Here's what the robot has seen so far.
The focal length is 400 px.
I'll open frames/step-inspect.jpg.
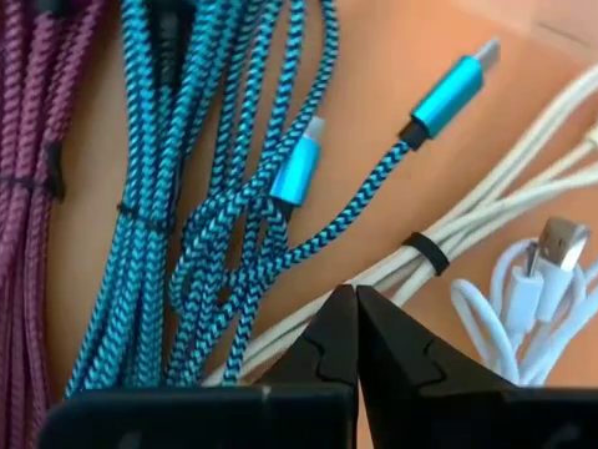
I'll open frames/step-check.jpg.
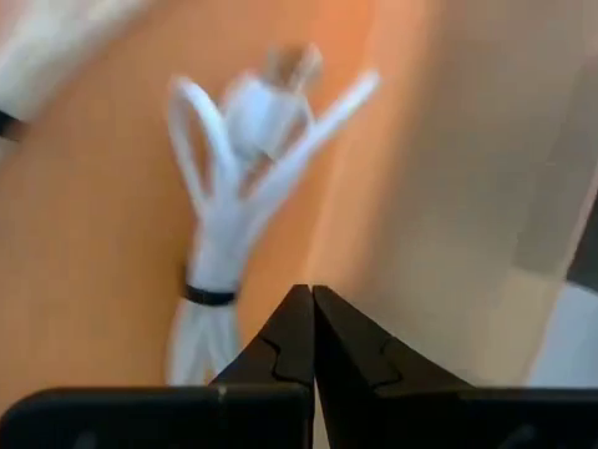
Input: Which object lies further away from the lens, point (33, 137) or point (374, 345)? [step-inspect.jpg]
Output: point (33, 137)
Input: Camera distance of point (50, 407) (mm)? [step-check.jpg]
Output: 34
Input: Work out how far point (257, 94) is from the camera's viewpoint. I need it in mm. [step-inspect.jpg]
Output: 115
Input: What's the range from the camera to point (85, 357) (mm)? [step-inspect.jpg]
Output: 118
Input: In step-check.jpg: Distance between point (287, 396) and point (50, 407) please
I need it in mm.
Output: 21
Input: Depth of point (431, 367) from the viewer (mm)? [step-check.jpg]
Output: 65
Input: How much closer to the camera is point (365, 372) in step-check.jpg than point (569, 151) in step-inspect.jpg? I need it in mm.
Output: 58
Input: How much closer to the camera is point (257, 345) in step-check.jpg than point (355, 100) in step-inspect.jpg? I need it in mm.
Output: 52
